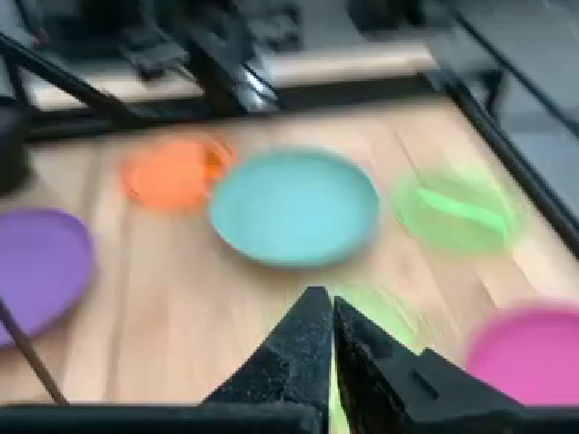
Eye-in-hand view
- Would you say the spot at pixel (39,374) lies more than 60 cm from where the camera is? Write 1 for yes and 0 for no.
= 0
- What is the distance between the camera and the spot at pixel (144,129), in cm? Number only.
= 72.0
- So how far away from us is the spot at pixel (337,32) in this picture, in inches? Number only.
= 113.9
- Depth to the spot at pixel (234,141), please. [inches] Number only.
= 27.5
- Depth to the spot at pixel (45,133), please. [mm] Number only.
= 701
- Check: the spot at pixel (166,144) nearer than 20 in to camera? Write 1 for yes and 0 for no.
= 0
